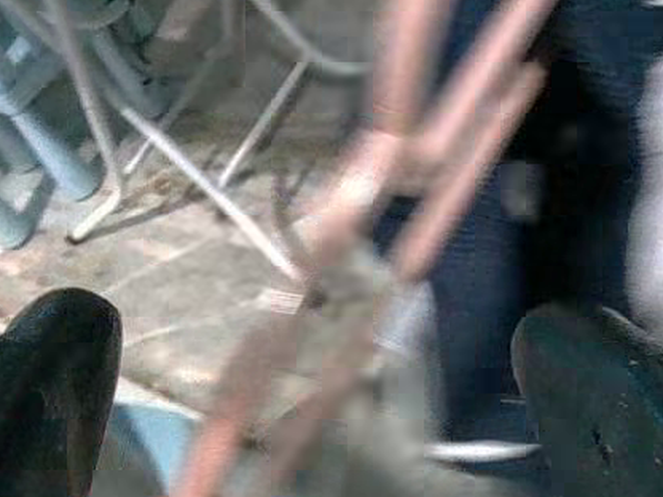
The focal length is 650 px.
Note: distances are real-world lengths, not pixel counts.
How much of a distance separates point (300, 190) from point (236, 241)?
15.7 cm

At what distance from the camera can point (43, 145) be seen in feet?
4.42

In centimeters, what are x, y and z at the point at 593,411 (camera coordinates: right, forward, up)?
(3.2, 8.0, -2.0)

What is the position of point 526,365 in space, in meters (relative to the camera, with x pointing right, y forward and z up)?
(0.029, 0.099, -0.018)

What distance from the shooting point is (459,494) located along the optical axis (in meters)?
0.86

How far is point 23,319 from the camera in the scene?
3.19 inches

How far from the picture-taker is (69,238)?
1.37 meters

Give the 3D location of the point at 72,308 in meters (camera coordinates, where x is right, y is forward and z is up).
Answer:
(-0.036, 0.086, -0.008)

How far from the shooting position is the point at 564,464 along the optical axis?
8.8 cm

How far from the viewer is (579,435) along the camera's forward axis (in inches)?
3.29

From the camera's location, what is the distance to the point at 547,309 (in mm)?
97

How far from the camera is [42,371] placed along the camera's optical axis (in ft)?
0.23

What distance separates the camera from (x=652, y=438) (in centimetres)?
6.9
